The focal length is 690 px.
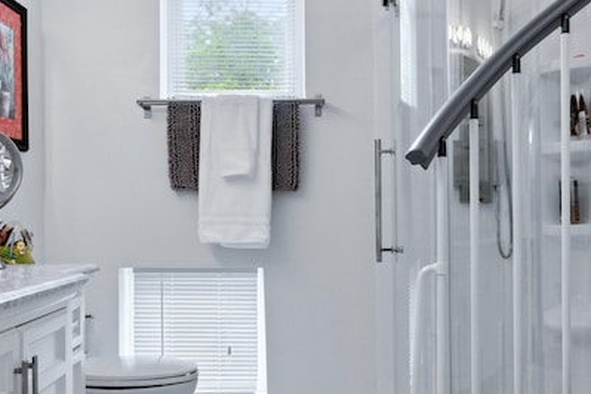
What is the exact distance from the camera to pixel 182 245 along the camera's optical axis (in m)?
3.05

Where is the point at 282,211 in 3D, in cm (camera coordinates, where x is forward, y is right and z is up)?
(305, -6, -6)

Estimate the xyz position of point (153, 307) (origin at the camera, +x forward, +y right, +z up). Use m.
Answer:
(3.13, -0.65, -0.50)

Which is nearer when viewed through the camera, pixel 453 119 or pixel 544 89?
pixel 453 119

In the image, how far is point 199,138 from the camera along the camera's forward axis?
2.99 metres

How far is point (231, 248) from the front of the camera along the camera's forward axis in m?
3.03

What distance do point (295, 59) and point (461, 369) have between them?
1567 mm

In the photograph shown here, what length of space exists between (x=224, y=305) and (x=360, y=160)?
0.90m

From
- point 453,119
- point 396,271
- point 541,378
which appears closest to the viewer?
point 453,119

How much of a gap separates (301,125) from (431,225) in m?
0.86

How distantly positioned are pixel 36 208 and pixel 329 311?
135cm

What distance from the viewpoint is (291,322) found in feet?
9.98

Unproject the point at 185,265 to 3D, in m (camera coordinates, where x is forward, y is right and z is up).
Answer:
(3.05, -0.48, -0.31)

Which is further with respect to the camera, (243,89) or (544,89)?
(243,89)

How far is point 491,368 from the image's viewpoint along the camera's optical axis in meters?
2.33

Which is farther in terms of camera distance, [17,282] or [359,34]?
[359,34]

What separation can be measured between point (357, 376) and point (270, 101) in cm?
126

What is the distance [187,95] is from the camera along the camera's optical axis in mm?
3130

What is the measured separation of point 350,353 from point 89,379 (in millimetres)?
1170

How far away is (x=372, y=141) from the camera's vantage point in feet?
10.1

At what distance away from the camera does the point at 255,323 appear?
3.14m

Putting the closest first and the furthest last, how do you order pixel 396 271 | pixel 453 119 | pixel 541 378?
pixel 453 119, pixel 541 378, pixel 396 271

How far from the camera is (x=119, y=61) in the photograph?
10.1 feet
